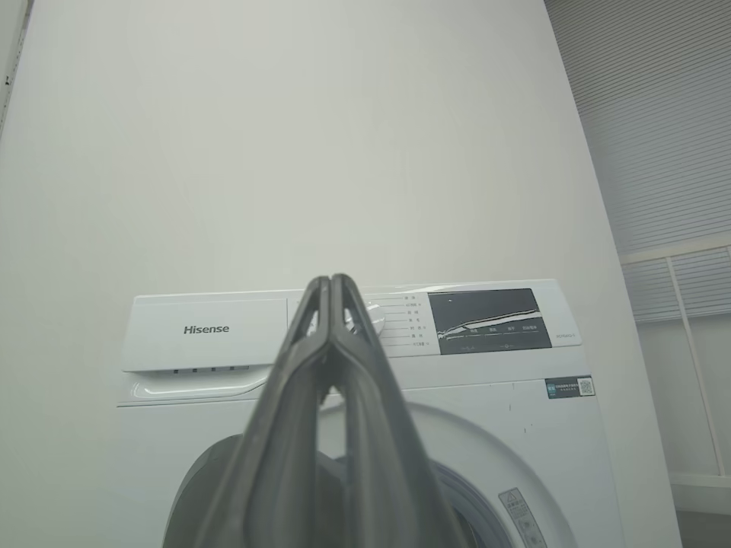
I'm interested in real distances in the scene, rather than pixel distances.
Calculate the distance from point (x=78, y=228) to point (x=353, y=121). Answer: Around 0.906 m.
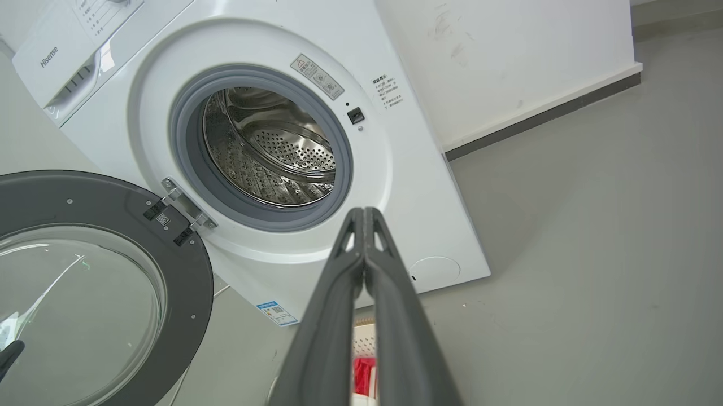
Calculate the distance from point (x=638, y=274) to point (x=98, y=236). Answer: Around 0.981 m.
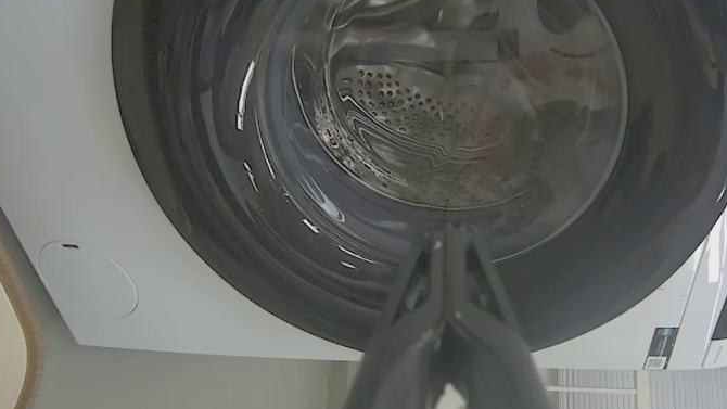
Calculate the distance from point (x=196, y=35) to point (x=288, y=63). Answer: Around 0.086 m.
